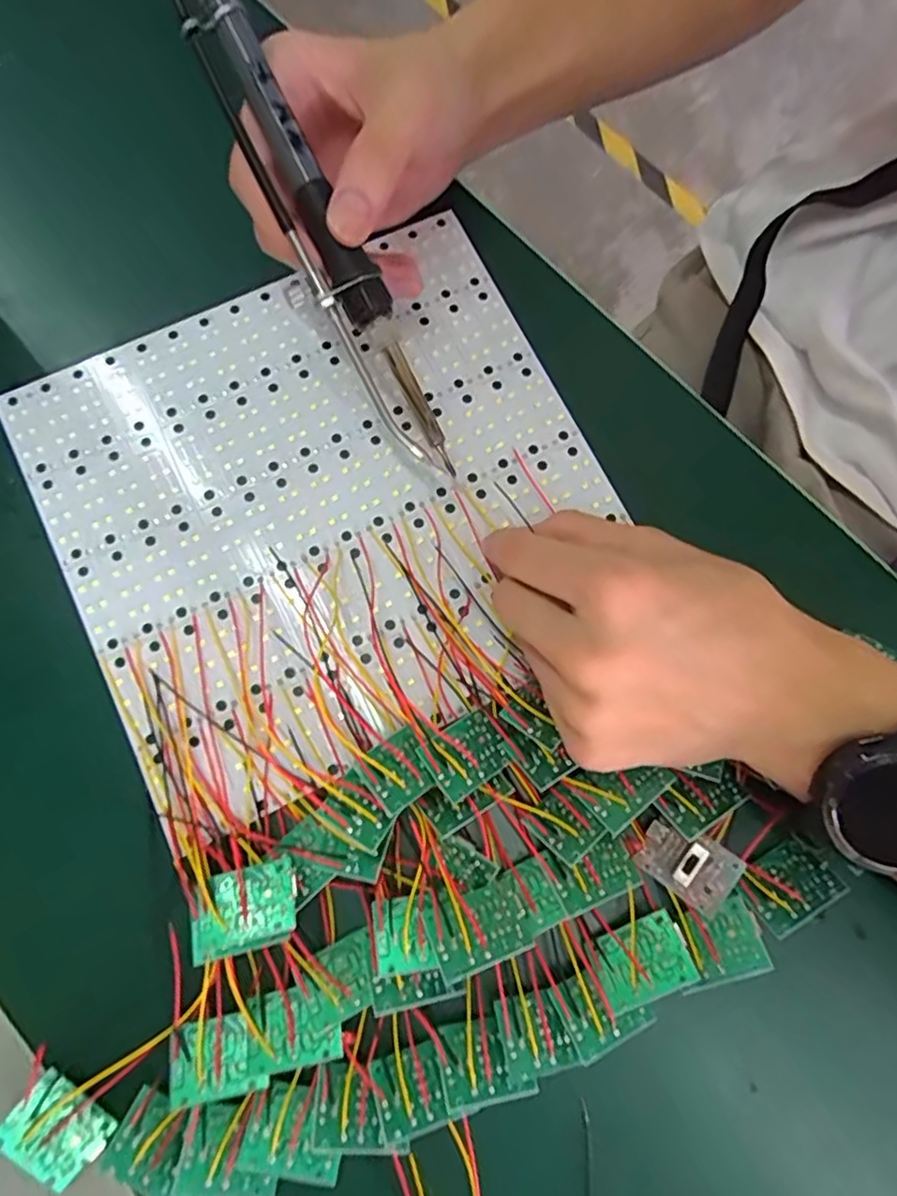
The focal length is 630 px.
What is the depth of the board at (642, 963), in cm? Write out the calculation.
Opposite edges: (601, 981), (686, 944)
Physical size ≈ 3.5 cm
Size in pixels = √((686 − 601)² + (981 − 944)²) = 93 px
Depth = focal length × physical size ÷ size in pixels = 630 × 3.5 ÷ 93 = 23.7 cm
